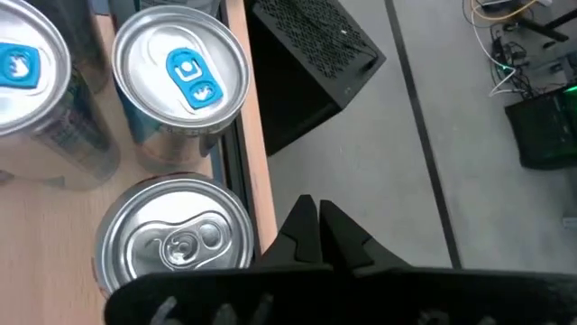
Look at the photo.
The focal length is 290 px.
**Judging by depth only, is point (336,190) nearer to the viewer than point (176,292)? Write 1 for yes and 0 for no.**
0

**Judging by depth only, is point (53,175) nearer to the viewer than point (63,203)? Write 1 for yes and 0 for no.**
1

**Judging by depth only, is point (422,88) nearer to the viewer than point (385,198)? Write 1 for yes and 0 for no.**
0

